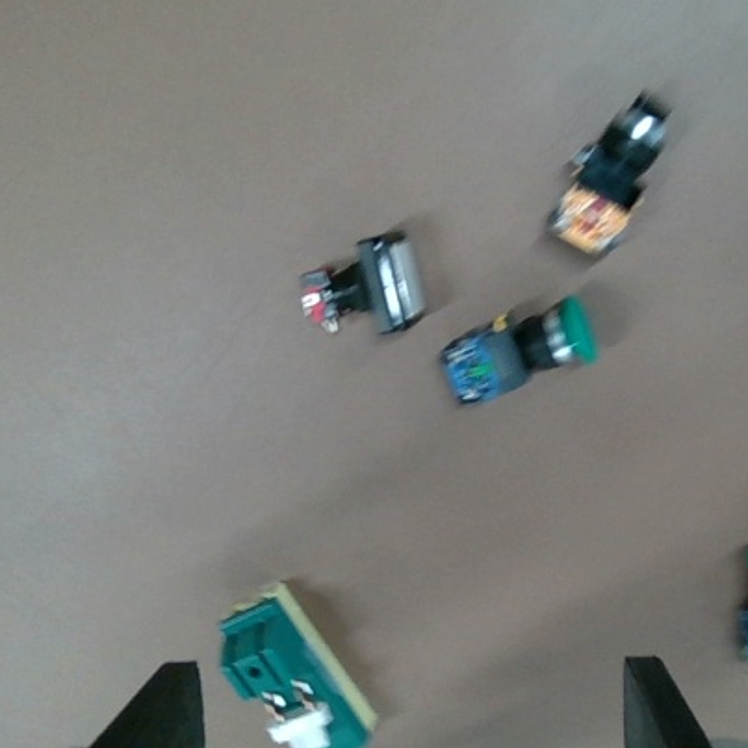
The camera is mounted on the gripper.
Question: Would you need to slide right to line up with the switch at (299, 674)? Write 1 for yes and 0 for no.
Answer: 0

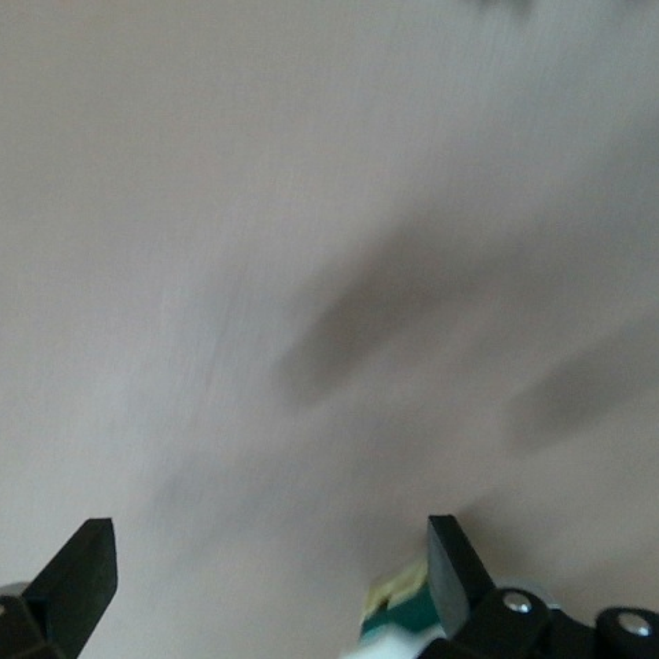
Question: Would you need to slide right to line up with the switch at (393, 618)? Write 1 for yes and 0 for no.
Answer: 1

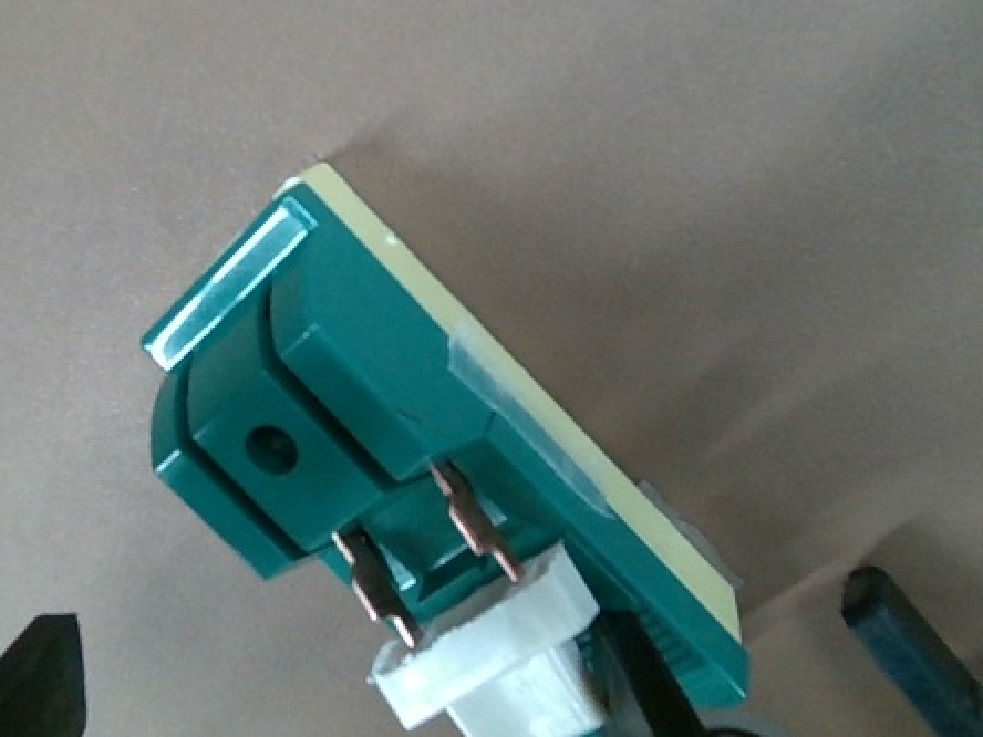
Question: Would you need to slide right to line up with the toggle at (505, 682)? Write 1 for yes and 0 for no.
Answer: 1

